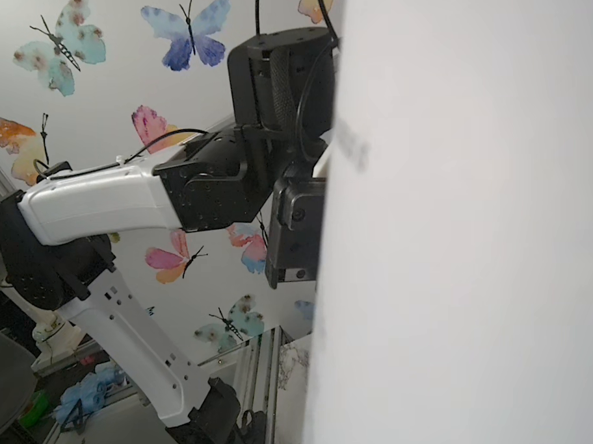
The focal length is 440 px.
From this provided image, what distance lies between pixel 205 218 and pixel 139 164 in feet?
0.250

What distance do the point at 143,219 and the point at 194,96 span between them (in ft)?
1.442

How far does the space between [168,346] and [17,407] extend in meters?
1.239

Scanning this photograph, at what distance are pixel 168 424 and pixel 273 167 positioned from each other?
0.366 meters

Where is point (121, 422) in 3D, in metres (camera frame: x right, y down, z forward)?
(-0.355, 0.381, 0.864)

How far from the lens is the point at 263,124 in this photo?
11.43 inches

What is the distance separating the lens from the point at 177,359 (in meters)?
0.537

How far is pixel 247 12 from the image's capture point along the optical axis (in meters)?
0.698

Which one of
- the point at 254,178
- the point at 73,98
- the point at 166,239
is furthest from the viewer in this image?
the point at 166,239

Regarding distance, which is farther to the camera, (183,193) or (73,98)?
(73,98)

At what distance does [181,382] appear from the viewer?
1.716 feet

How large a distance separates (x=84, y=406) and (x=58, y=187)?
751 mm

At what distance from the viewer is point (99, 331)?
0.472 m

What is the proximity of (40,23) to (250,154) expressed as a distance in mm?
583

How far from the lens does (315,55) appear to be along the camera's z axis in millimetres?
265

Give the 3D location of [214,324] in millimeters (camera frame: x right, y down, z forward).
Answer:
(-166, 196, 880)

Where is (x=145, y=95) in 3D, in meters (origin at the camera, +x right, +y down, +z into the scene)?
(-0.254, -0.196, 0.731)

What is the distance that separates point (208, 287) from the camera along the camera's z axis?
851 mm

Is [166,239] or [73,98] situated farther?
[166,239]

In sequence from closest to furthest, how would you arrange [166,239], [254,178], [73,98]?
[254,178]
[73,98]
[166,239]

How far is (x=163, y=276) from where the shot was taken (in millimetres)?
837

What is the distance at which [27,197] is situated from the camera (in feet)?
1.288
